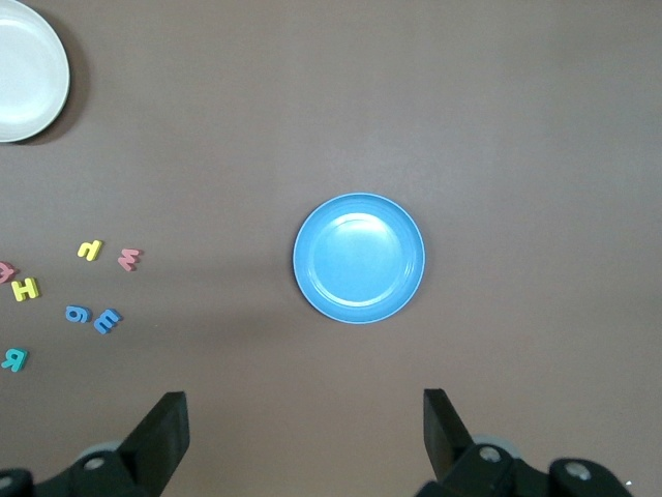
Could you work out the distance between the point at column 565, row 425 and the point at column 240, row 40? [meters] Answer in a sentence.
The segment joining the point at column 565, row 425 and the point at column 240, row 40 has a length of 0.801 m.
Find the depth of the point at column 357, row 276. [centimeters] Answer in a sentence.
From the viewpoint of this photo, the point at column 357, row 276 is 62.2 cm away.
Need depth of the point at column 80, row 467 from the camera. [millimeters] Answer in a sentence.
Seen from the camera, the point at column 80, row 467 lies at a depth of 101 mm.
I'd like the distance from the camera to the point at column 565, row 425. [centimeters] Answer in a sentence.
From the lens, the point at column 565, row 425 is about 66.1 cm away.
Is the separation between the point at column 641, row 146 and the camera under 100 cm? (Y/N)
Y
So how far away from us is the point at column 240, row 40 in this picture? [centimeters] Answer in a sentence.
The estimated depth of the point at column 240, row 40 from the camera is 58.9 cm.
